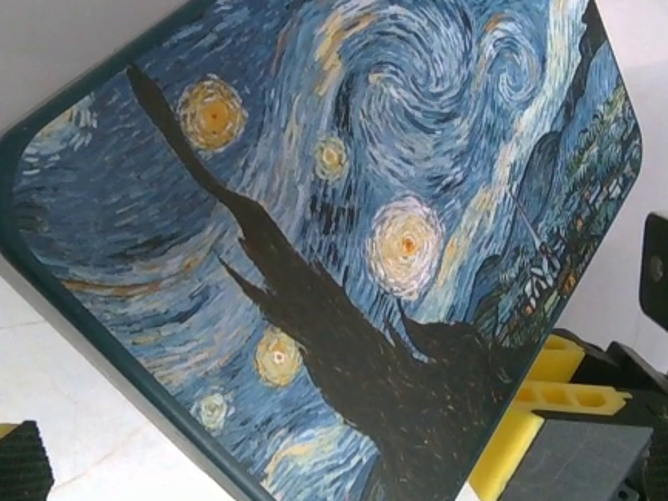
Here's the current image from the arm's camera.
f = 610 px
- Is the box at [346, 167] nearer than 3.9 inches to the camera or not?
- no
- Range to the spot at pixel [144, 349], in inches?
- about 4.0 inches
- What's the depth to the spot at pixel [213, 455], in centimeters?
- about 11.1 centimeters
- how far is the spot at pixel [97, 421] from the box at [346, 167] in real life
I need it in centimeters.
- about 10.6 centimeters
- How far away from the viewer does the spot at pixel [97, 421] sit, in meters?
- about 0.172 meters
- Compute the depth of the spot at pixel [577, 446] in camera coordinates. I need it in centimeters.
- about 18.7 centimeters
